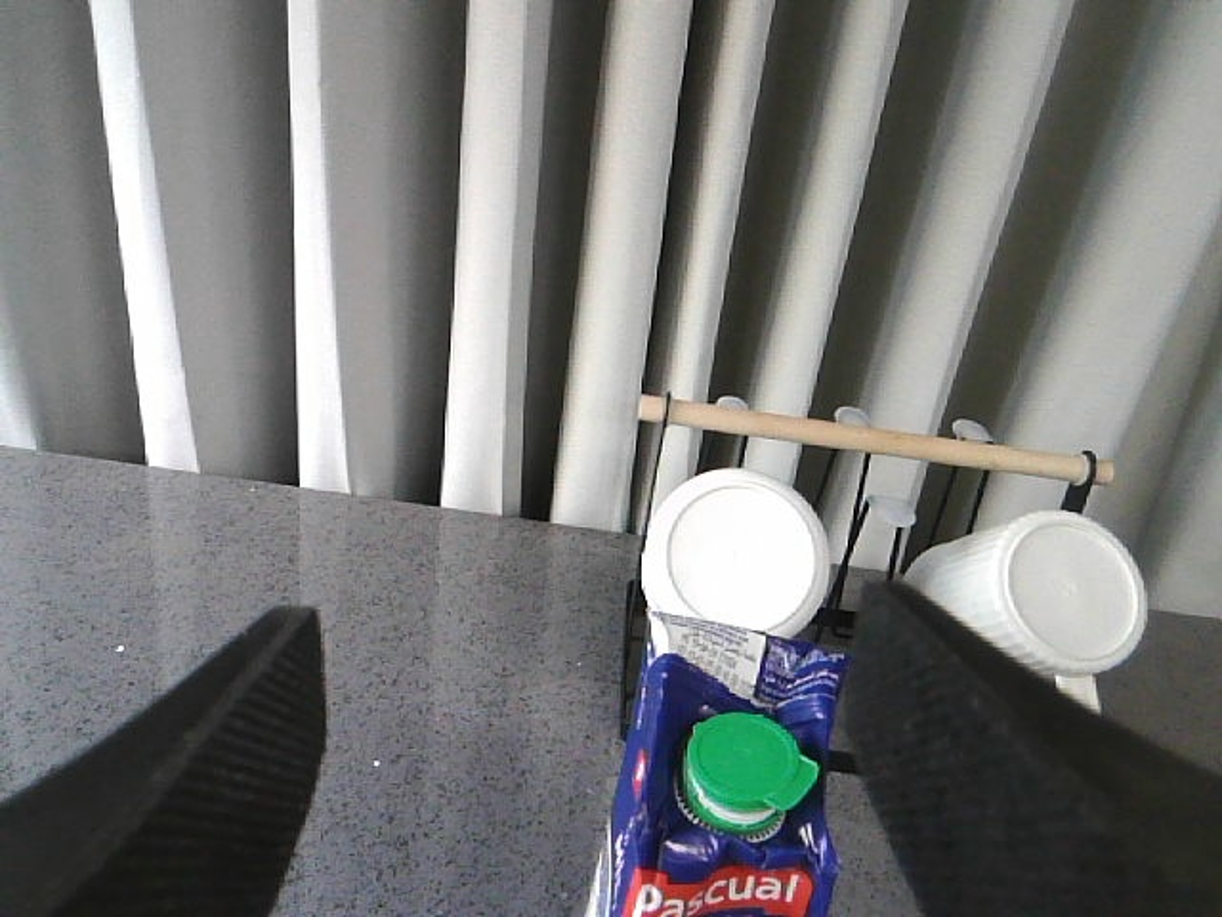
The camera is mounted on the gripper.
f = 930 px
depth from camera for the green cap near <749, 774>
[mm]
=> Depth: 247mm.
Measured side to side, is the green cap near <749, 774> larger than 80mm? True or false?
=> false
